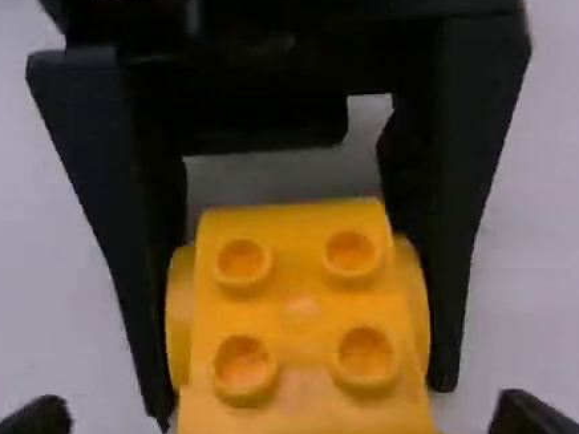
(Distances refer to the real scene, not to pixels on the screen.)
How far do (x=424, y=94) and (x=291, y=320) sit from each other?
0.059 m

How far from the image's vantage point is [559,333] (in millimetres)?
139

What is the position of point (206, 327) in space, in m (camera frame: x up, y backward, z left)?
(-0.017, -0.077, 0.012)

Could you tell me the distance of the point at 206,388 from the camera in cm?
7.2

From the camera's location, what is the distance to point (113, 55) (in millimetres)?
98

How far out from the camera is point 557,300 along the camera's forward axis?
0.478 feet

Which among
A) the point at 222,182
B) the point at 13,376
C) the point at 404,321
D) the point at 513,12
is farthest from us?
the point at 222,182

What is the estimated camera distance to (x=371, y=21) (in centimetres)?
10.2

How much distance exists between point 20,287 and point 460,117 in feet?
0.431

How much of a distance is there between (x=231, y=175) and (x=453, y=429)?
0.346 feet

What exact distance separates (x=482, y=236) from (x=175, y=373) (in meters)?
0.107

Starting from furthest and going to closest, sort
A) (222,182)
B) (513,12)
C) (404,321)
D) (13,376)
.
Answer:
1. (222,182)
2. (13,376)
3. (513,12)
4. (404,321)

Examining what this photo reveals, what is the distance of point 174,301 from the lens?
0.323 ft

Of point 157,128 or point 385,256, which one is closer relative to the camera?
point 385,256

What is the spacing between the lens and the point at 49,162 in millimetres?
189

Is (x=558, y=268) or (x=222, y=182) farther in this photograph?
(x=222, y=182)

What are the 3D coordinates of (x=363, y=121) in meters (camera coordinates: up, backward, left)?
(0.036, -0.197, -0.028)

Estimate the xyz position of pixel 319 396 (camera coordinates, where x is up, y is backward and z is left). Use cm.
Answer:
(-2.4, -7.0, -0.4)

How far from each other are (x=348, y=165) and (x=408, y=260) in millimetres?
81

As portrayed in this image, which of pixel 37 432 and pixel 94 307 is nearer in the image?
pixel 37 432

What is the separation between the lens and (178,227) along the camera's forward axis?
13.4 cm

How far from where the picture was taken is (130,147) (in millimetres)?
101
